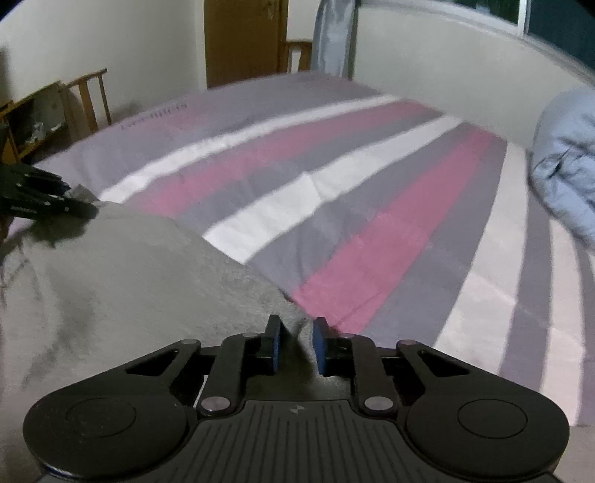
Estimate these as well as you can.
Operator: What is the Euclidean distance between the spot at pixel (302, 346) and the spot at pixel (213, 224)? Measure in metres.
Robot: 0.137 m
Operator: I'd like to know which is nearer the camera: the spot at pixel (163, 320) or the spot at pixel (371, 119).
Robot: The spot at pixel (163, 320)
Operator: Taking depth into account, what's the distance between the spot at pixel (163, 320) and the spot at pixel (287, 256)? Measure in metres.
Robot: 0.097 m
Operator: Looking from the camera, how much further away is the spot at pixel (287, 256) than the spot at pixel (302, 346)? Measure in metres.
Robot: 0.067 m
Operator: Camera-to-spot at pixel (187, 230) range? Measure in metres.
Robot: 0.204 m
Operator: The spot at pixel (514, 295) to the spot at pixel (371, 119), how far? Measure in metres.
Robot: 0.418 m
